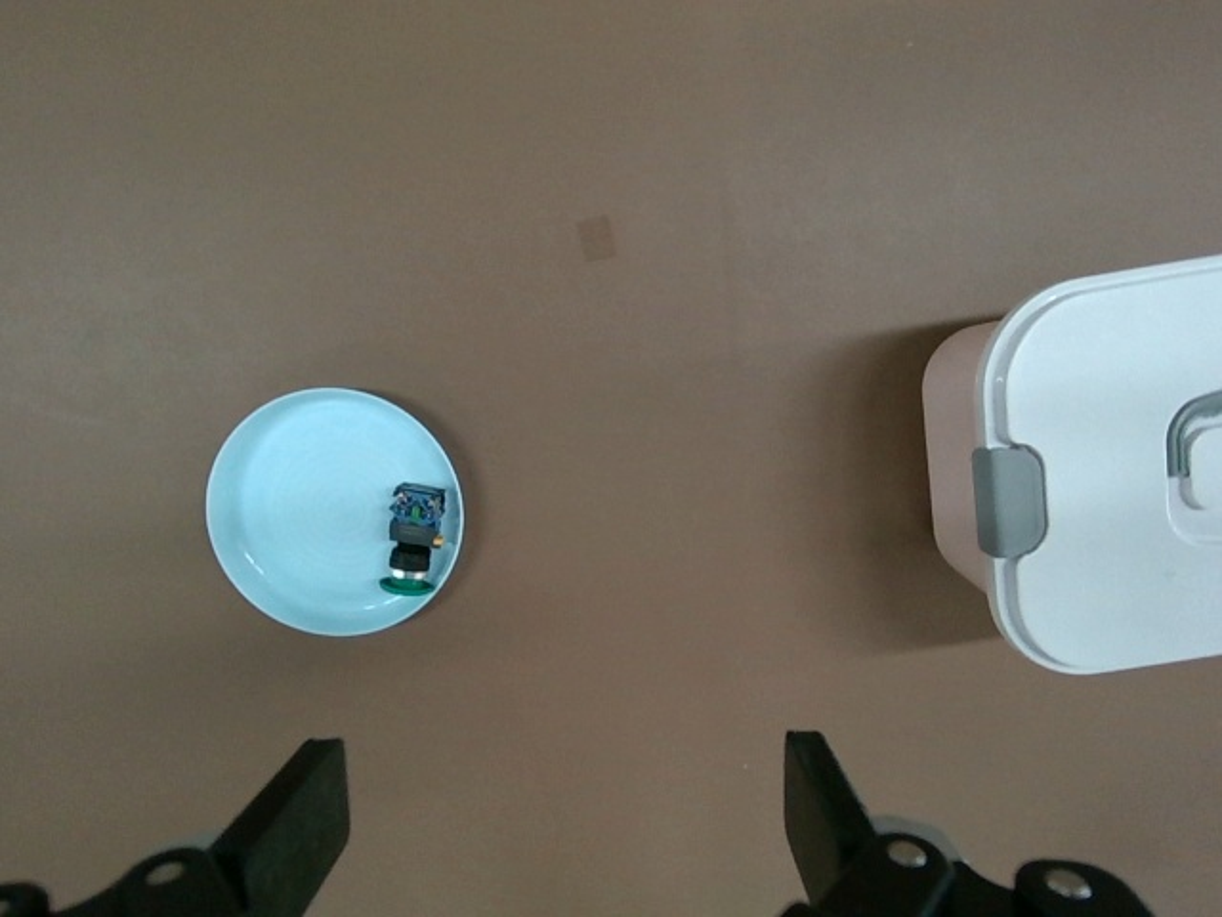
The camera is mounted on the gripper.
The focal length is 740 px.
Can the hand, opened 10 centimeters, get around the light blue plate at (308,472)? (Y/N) N
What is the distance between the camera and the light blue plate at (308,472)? The camera is 55.1 centimeters from the light blue plate at (308,472).
